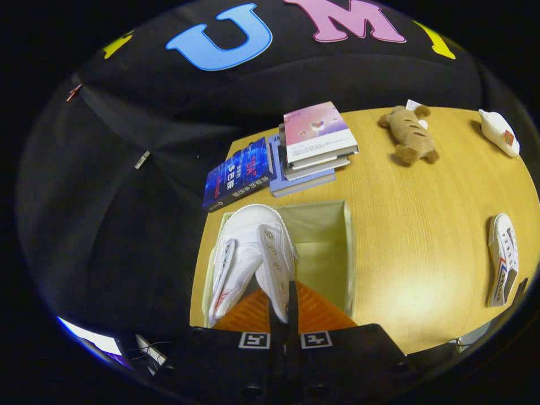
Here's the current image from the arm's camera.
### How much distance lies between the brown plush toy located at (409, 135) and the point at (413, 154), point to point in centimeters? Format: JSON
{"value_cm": 6.4}

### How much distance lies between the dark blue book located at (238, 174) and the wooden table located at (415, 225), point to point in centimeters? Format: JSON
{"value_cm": 48.1}

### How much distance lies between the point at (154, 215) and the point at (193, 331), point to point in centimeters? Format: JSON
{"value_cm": 89.4}

